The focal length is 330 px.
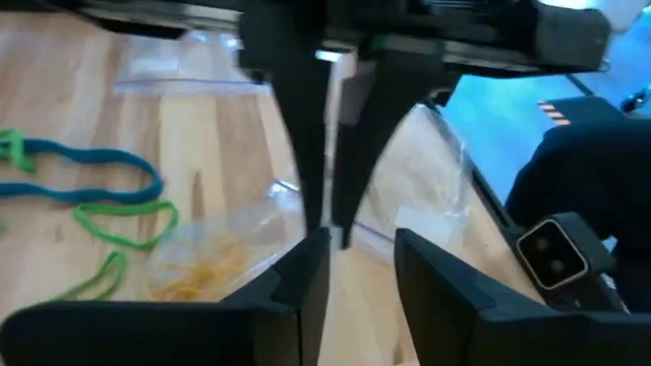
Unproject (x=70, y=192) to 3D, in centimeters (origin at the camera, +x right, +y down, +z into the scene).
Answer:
(-19.5, 0.5, 24.7)

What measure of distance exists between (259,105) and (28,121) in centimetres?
20.6

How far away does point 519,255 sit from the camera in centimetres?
27.2

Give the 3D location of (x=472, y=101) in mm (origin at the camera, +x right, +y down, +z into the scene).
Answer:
(635, -374, 1446)

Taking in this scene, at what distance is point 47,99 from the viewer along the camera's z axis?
0.311 metres

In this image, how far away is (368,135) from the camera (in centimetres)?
12.1

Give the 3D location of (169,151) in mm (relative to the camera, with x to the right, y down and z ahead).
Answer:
(-142, -30, 293)

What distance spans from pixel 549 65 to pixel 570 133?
521 mm

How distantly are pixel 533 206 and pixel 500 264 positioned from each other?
1.181 ft

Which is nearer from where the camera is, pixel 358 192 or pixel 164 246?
pixel 358 192

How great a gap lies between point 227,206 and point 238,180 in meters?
0.028

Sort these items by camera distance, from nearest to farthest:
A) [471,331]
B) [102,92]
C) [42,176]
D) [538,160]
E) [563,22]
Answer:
[471,331], [563,22], [42,176], [102,92], [538,160]

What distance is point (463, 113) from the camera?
138.6 centimetres

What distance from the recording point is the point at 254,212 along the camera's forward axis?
267mm

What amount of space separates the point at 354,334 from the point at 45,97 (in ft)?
1.163

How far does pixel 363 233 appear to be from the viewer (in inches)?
10.64

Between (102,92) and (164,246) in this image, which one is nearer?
(164,246)

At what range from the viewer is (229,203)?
269 millimetres

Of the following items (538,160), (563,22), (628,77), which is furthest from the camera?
(628,77)

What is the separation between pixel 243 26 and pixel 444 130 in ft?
0.956

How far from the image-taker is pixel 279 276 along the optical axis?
70 millimetres

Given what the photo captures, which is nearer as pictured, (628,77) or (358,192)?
(358,192)

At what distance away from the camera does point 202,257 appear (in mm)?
239
